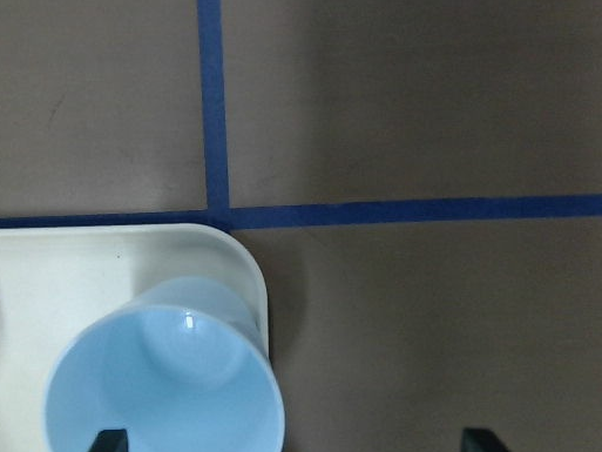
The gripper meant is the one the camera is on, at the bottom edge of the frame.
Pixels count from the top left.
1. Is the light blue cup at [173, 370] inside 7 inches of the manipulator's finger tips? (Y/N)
Y.
